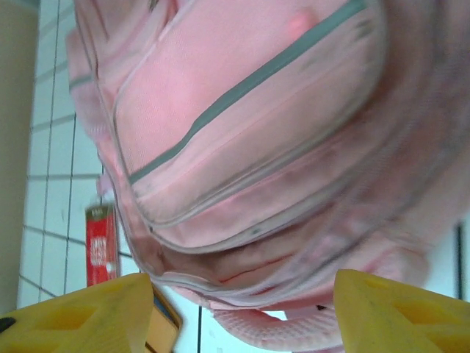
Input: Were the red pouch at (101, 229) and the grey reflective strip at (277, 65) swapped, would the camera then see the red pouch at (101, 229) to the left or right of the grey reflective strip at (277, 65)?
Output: right
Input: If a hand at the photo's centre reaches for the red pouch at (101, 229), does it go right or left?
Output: left
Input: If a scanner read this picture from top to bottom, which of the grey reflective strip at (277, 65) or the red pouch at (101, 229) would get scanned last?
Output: the red pouch
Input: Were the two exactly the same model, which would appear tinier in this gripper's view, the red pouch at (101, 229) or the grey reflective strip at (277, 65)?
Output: the red pouch
